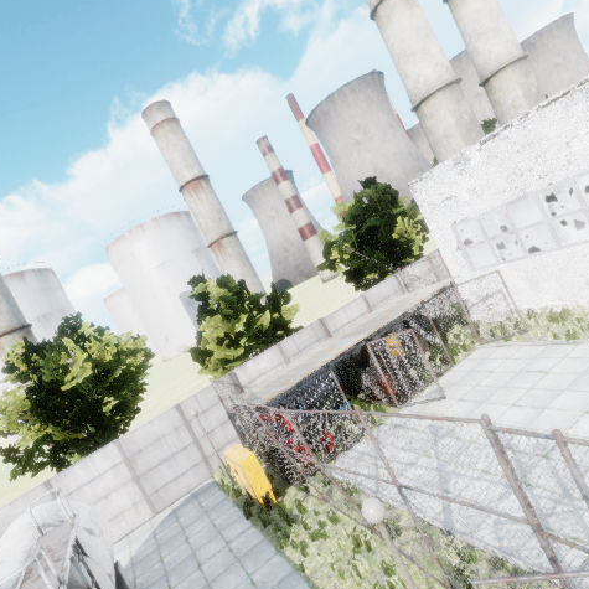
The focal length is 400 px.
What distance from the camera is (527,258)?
700 inches

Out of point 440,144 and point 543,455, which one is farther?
point 440,144

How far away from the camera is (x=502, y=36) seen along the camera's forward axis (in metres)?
27.5

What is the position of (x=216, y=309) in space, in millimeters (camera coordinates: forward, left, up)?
(21264, 4340, -850)

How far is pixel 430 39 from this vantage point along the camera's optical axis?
2426cm

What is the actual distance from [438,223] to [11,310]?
5773cm

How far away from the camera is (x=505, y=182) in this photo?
17140 mm

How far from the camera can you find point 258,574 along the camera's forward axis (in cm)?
1022

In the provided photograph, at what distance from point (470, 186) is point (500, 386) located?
8.91 meters

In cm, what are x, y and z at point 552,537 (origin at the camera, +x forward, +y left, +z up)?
(505, -312, -298)

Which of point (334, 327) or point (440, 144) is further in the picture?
point (440, 144)

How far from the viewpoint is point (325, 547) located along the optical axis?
10170 millimetres

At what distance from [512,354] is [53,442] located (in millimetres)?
20814

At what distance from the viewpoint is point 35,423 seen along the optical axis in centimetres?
1903

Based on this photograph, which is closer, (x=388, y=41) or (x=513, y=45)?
(x=388, y=41)

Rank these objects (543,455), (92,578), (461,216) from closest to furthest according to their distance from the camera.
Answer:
(92,578)
(543,455)
(461,216)

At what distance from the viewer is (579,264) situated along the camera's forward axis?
1631cm

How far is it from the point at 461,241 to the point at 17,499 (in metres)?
22.2

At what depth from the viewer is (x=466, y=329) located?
66.3 ft

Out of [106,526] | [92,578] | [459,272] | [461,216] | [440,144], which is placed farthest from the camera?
[440,144]

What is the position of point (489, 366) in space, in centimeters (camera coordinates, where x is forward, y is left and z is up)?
(1600, -741, -282)

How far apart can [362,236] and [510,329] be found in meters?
11.7

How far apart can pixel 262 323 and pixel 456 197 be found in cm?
1105
